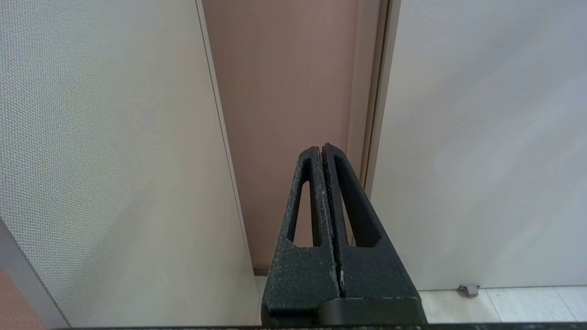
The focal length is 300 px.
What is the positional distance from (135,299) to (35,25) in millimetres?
235

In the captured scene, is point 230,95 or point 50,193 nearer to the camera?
point 50,193

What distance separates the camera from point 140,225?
289mm

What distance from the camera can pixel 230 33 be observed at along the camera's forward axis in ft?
1.836

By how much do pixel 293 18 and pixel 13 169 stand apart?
0.487 m

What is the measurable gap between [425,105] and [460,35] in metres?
0.126

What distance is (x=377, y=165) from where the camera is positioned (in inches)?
25.55

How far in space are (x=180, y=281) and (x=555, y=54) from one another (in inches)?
26.59

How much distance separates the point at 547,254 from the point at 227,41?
0.918 m

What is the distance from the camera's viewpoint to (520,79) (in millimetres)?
515

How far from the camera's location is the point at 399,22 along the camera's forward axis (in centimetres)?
48.7

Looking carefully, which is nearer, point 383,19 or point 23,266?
point 23,266

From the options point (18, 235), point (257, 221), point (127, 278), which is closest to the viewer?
point (18, 235)

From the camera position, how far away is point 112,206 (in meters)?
0.248

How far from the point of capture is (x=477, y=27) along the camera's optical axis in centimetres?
47.9

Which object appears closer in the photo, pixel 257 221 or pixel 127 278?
pixel 127 278

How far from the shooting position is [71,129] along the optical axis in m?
0.205

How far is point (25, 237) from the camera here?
17.1 centimetres

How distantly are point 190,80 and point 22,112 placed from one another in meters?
0.266

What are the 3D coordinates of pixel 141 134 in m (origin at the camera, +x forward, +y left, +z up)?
(0.292, 0.151, 0.034)

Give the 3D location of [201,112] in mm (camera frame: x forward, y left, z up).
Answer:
(465, 145, 89)

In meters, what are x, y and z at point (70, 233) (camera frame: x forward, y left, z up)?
(0.204, 0.154, -0.044)

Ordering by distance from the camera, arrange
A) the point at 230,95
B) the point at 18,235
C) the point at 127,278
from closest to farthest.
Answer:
1. the point at 18,235
2. the point at 127,278
3. the point at 230,95
